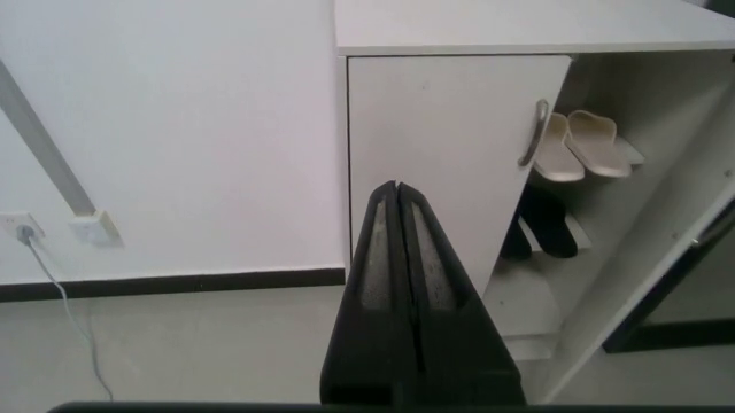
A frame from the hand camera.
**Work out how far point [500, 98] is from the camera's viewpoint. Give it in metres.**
0.383 m.

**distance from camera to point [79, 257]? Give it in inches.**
33.1 in.

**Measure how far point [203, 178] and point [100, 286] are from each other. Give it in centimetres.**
44.2 cm.

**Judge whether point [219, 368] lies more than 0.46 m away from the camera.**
Yes.

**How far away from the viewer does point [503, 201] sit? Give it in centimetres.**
48.4 cm.

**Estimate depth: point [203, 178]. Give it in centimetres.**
72.7 cm.

